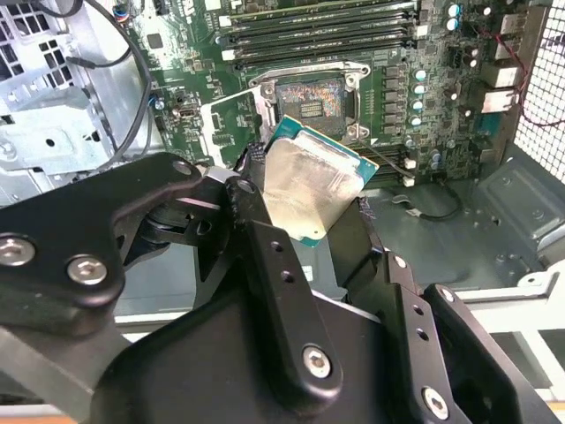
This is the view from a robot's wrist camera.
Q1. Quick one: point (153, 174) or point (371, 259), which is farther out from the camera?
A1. point (371, 259)

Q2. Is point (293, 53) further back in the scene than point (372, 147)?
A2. no

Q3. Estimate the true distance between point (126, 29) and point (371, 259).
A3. 27.1 cm

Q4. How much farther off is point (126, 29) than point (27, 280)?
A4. 22.3 cm

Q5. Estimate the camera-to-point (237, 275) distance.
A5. 8.9 cm

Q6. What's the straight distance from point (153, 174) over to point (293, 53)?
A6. 22.7 cm

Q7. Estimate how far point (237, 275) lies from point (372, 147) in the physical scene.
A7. 27.0 cm

